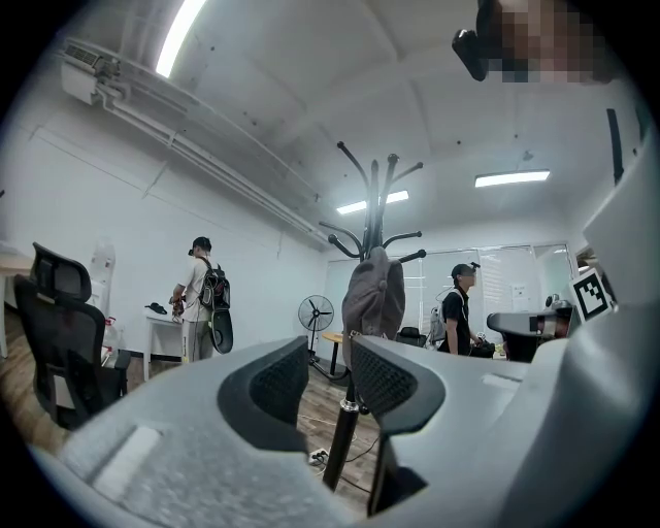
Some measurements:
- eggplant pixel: no eggplant in this image
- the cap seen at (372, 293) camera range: 26 cm
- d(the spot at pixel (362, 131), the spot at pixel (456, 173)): 192 cm
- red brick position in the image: no red brick in view
